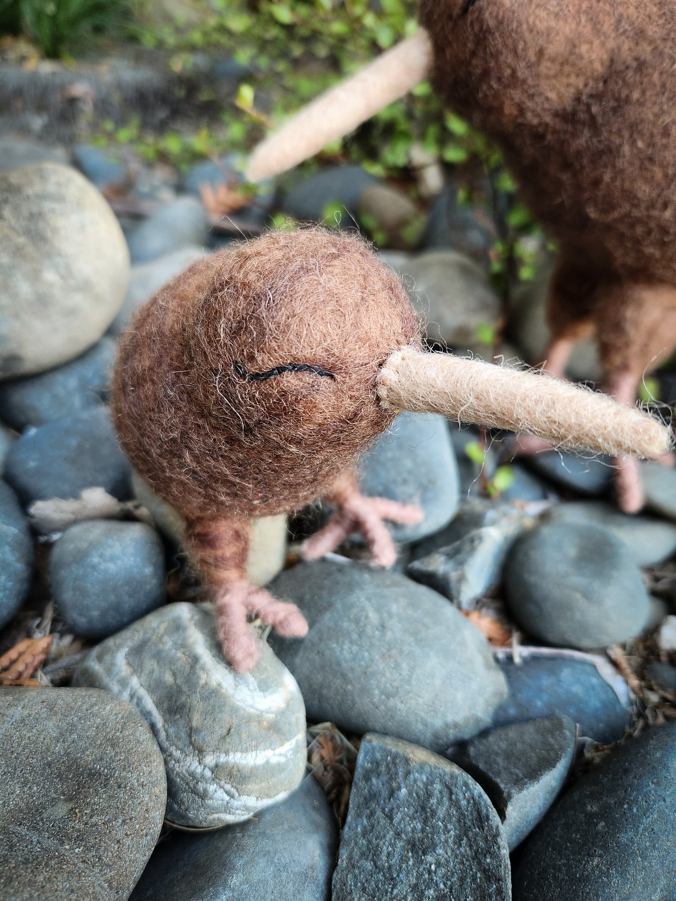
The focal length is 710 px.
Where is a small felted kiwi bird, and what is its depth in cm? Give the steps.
Pixel: (306, 405)
Edge pixels: (117, 418), (658, 423)
Apparent span = √((658 - 117)² + (423 - 418)²) = 541 px
Physical span ≈ 11.4 cm
Distance from the camera = focal length · physical span / apparent span = 710 · 11.4 / 541 = 15.0 cm
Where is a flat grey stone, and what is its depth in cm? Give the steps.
Pixel: (387, 656)
Edge pixels: (271, 587), (491, 715)
Apparent span = √((491 - 271)² + (715 - 587)²) = 255 px
Physical span ≈ 7.2 cm
Distance from the camera = focal length · physical span / apparent span = 710 · 7.2 / 255 = 20.0 cm
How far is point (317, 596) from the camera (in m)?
0.213
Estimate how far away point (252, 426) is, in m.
0.152
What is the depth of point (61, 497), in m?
0.232
